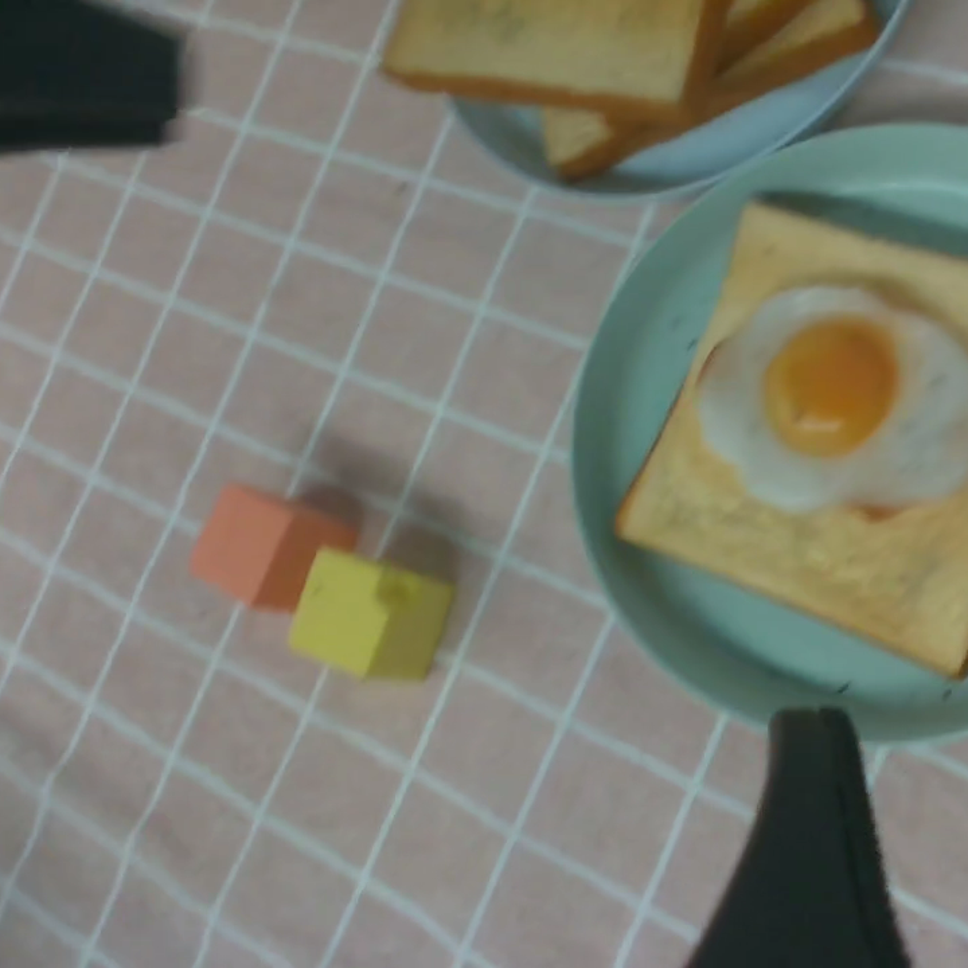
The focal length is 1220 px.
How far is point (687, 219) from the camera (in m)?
0.389
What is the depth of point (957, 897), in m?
0.336
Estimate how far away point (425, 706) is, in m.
0.417
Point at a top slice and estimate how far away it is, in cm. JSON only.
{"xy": [608, 55], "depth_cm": 37.2}
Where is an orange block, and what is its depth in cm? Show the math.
Pixel: (268, 533)
Endpoints: (245, 603), (296, 502)
Size in the image = √((296 − 245)² + (603 − 502)²) = 113 px
Real size ≈ 3.8 cm
Distance = focal length × real size / size in the image = 1220 × 3.8 / 113 = 41.0 cm
